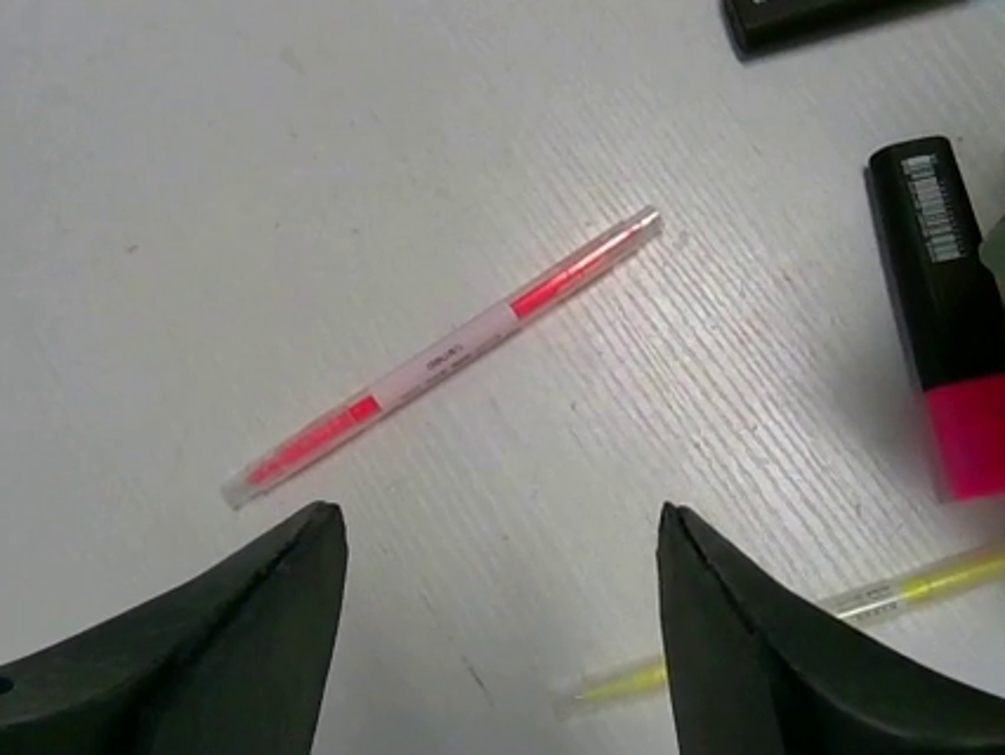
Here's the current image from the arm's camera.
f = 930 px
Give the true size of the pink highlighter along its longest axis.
0.103 m

